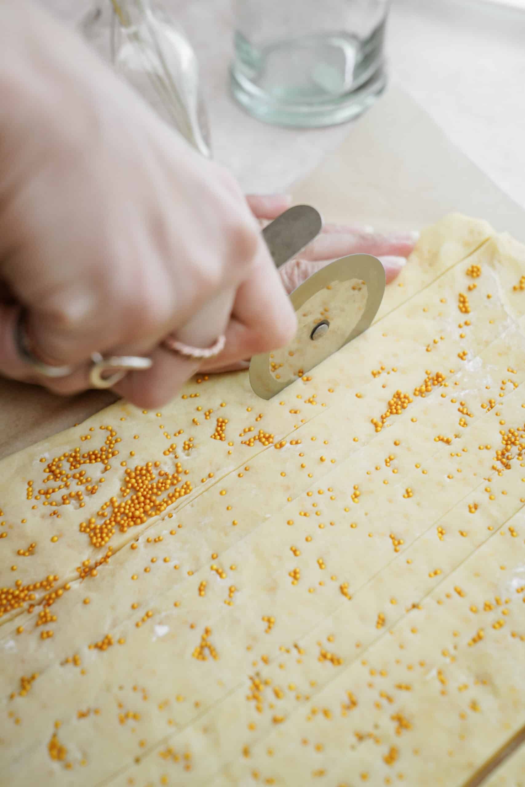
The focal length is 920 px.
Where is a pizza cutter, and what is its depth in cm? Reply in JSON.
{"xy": [316, 304], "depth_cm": 40.2}
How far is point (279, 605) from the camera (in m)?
0.369
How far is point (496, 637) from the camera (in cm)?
36.3
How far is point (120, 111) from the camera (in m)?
0.270
